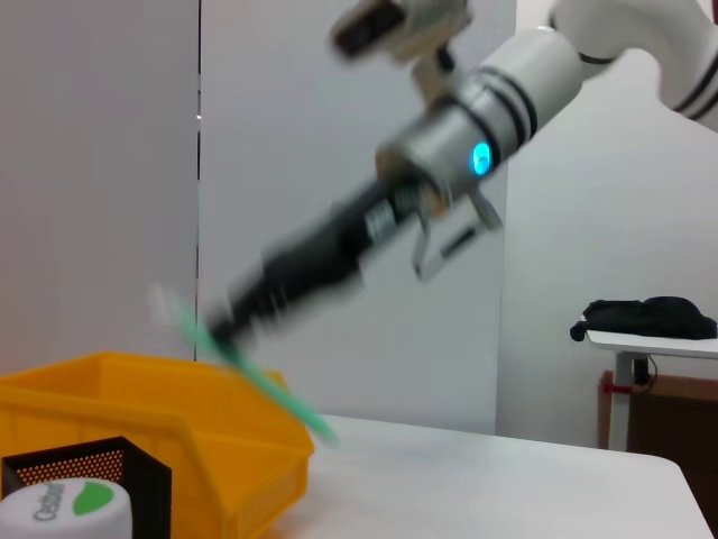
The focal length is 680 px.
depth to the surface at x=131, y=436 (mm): 459
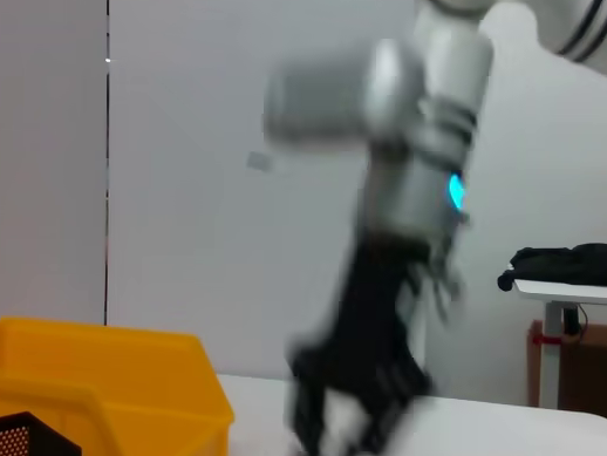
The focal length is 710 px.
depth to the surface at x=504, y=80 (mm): 2566
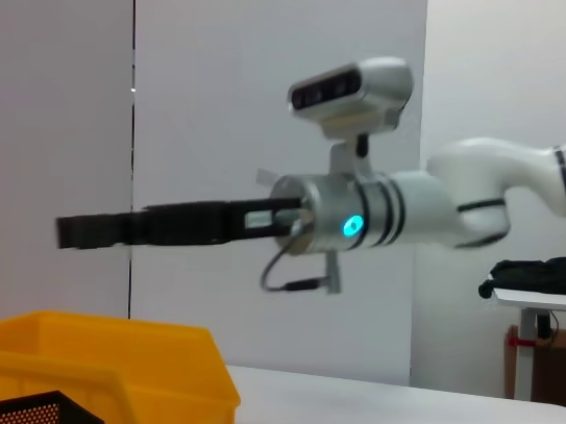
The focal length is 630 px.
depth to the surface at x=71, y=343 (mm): 599
